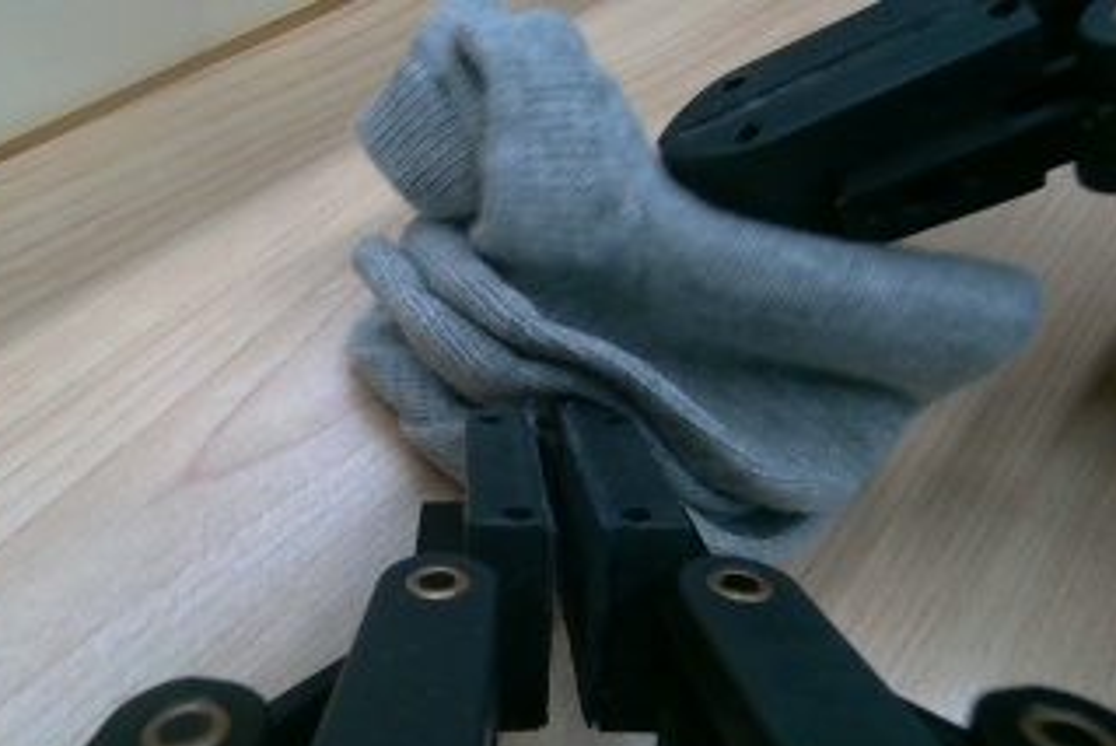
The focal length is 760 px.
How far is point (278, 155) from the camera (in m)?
0.16
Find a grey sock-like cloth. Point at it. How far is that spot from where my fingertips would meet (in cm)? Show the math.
Where the fingertips would meet: at (534, 471), depth ≈ 11.4 cm
Grey sock-like cloth: at (568, 285), depth ≈ 9.2 cm
Forward = object depth - fingertip depth = 9.2 - 11.4 = -2.2 cm
Right of the fingertips ≈ 0.2 cm
Down from the fingertips ≈ -2.4 cm
Straight-line distance = sqrt(forward^2 + right^2 + down^2) = sqrt((-2.2)^2 + 0.2^2 + (-2.4)^2) = 3.3 cm
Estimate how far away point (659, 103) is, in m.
0.18
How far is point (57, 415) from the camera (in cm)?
12.2
